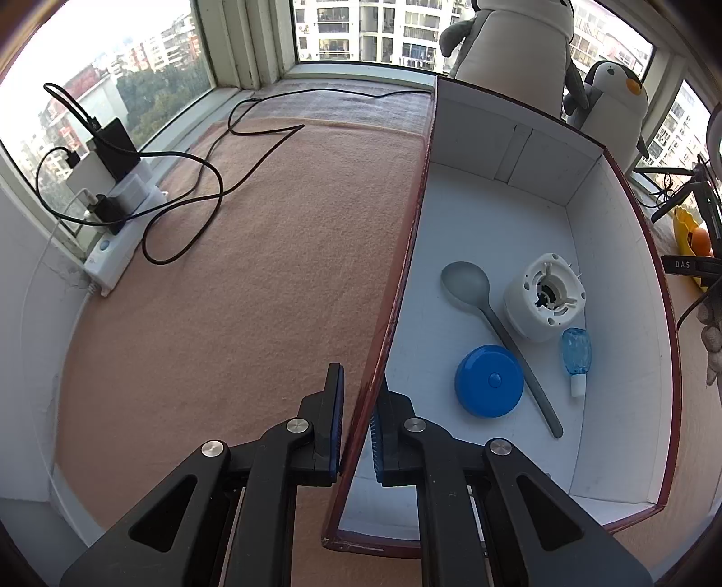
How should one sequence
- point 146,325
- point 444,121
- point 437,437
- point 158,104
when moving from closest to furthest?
1. point 437,437
2. point 146,325
3. point 444,121
4. point 158,104

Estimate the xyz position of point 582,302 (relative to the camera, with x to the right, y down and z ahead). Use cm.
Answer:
(15.5, 0.2, 14.3)

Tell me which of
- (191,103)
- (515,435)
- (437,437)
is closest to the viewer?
(437,437)

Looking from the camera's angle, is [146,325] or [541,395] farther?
[146,325]

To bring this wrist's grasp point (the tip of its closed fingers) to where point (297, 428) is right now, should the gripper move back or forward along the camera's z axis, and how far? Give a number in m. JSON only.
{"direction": "back", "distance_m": 0.055}

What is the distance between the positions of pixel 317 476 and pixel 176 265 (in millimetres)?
230

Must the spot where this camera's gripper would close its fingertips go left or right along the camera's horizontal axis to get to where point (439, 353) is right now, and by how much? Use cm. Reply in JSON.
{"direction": "right", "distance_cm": 5.8}

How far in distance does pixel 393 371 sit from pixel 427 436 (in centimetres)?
10.6

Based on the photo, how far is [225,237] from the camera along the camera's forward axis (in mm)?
227

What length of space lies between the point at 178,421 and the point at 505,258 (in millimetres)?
297

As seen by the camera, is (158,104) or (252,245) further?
(158,104)

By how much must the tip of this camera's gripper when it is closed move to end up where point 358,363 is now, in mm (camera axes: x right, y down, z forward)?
(2, 7, 52)

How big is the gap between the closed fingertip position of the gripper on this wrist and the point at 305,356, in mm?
63

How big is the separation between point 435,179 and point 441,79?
0.348 feet

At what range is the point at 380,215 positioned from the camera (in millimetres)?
236

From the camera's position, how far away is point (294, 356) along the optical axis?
184mm

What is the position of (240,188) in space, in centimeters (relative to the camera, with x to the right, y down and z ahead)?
(-12.0, -11.6, 25.5)

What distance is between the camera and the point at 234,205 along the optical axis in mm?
244

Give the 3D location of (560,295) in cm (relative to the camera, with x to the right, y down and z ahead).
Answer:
(14.3, -0.3, 15.5)

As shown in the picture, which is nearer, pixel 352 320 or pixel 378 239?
pixel 352 320

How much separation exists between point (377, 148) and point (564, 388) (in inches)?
11.96

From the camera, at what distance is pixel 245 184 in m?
0.26

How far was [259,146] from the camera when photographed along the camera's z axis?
0.944ft

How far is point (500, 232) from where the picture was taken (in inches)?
9.04

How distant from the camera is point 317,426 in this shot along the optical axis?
0.08 meters

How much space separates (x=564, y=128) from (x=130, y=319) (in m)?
0.44

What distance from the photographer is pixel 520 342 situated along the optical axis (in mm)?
185
